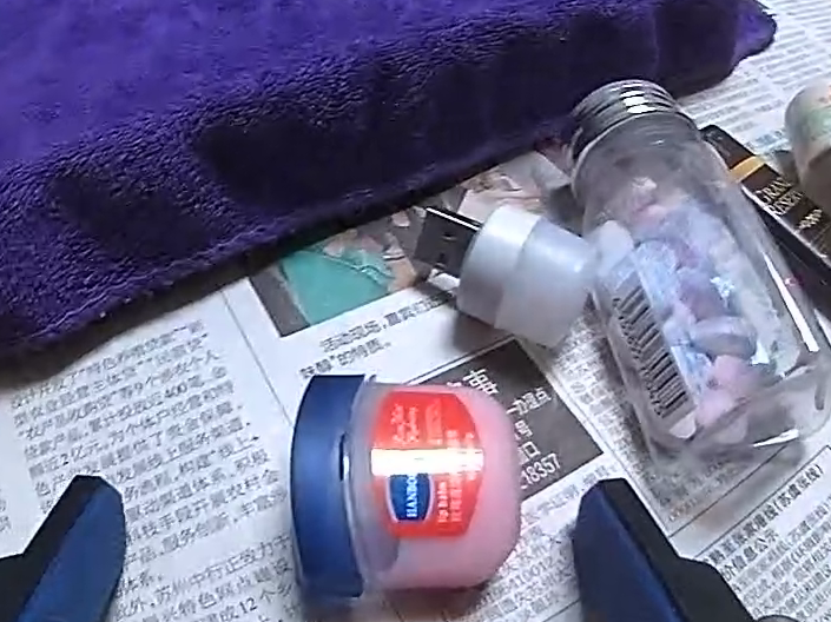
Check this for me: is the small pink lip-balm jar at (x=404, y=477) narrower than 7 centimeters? yes
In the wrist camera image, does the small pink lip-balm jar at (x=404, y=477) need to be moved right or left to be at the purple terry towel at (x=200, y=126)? left
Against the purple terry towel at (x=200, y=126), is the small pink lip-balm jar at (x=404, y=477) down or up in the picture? down
